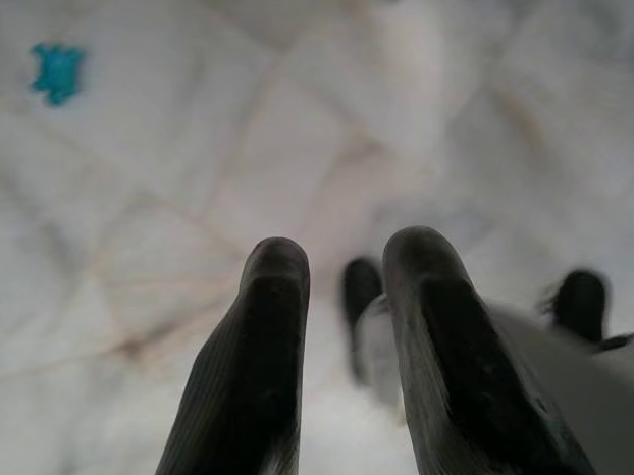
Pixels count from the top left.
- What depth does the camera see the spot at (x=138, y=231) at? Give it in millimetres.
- ~626 mm
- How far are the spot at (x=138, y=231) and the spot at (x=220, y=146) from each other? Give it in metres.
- ~0.181 m
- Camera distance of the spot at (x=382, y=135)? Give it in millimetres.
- ~617 mm
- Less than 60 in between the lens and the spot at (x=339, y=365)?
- yes
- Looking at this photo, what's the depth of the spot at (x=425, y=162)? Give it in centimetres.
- ~61.6 cm
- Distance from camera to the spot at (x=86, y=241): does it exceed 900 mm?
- no
